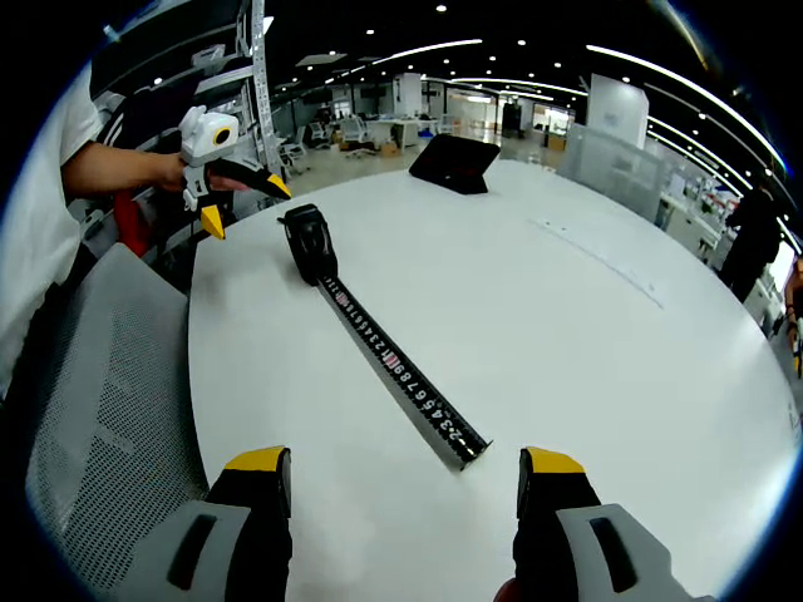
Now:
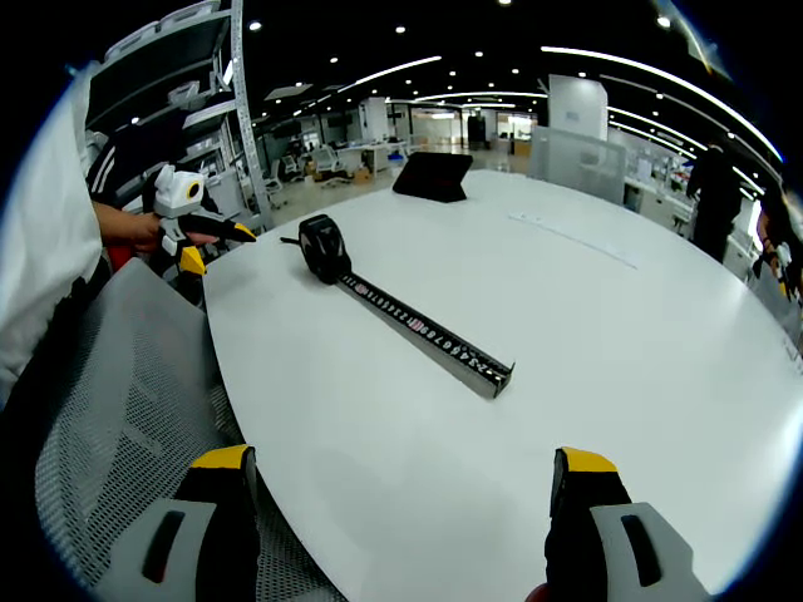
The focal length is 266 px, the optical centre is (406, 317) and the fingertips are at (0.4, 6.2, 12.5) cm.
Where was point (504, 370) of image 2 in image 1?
[479, 442]
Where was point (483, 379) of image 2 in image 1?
[452, 450]
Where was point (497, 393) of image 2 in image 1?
[464, 466]
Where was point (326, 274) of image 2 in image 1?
[308, 274]
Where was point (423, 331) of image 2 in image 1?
[397, 371]
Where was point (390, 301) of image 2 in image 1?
[369, 322]
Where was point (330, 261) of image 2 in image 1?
[313, 260]
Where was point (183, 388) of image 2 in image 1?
[156, 384]
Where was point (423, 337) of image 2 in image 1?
[395, 379]
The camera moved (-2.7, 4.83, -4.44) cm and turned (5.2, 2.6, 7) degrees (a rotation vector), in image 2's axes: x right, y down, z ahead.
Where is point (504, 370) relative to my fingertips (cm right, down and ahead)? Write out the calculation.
Match in image 1: (479, 442)
Lens distortion: too large to triangulate
Depth by eye ≈ 20.1 cm
Right of the camera ≈ 7.8 cm
Down from the camera ≈ 4.2 cm
From the fingertips = (right, down, depth) − fingertips = (7.8, 4.2, 20.1) − (0.4, 6.2, 12.5) = (7.4, -2.0, 7.6) cm
If I closed now, would that point be between the fingertips? no
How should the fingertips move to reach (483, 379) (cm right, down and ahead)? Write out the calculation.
Match in image 1: (452, 450)
Lens distortion: too large to triangulate
Depth by eye ≈ 20.1 cm
Right of the camera ≈ 6.1 cm
Down from the camera ≈ 4.9 cm
From the fingertips = (right, down, depth) − fingertips = (6.1, 4.9, 20.1) − (0.4, 6.2, 12.5) = (5.7, -1.3, 7.6) cm
If I closed now, would that point be between the fingertips? no
